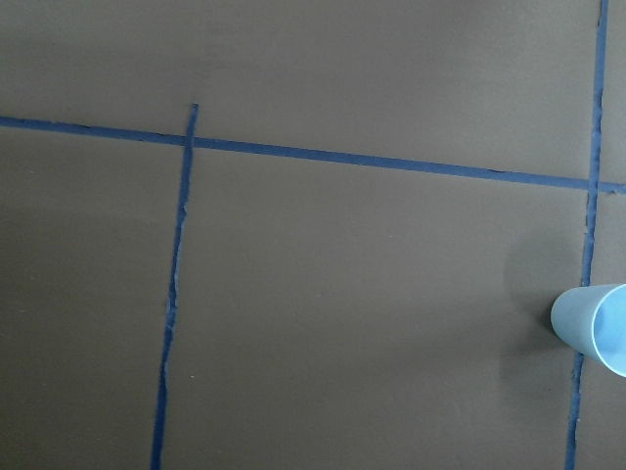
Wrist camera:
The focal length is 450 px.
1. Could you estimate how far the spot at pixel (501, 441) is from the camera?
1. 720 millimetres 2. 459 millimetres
2. 459 millimetres
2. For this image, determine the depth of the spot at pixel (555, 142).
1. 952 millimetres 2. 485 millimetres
2. 485 millimetres
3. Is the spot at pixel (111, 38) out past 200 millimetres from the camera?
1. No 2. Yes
2. Yes
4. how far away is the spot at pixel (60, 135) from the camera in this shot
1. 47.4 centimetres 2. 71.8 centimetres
1. 47.4 centimetres
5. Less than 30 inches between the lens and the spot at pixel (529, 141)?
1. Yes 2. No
1. Yes
